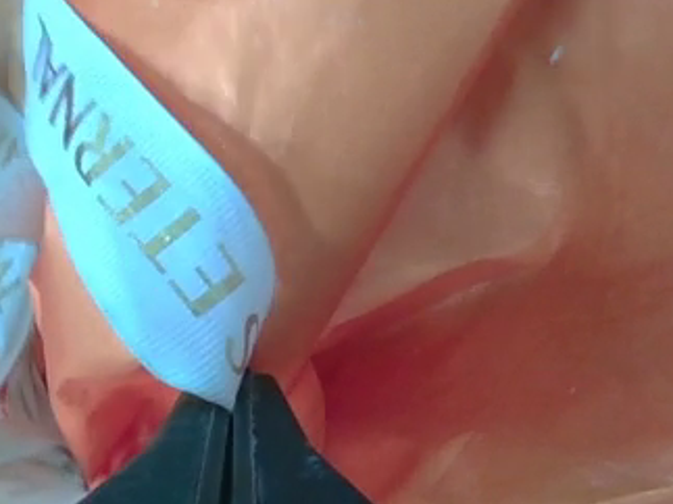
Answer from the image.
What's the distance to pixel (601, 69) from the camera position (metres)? 0.174 metres
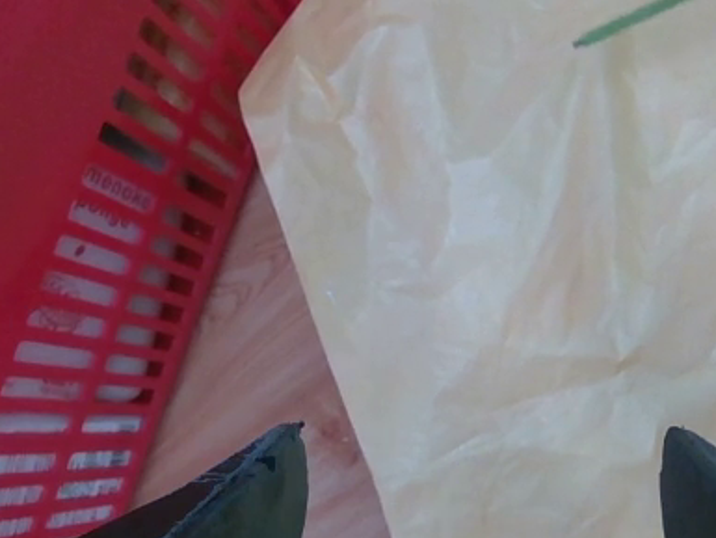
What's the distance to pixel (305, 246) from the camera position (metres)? 0.364 metres
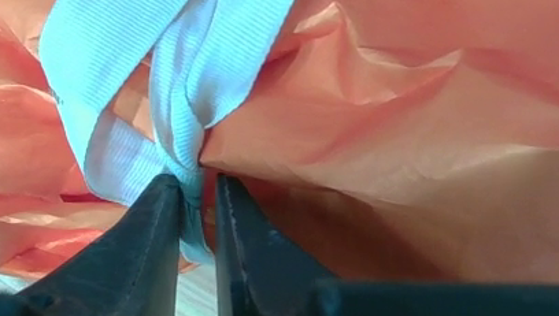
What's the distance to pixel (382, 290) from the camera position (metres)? 0.036 metres
